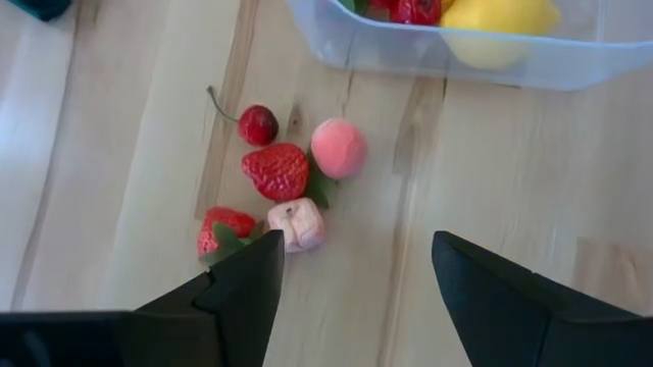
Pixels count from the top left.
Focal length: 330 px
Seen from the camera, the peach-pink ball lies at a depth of 17 cm.
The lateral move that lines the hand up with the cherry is 5 cm to the left.
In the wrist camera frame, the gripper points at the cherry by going up.
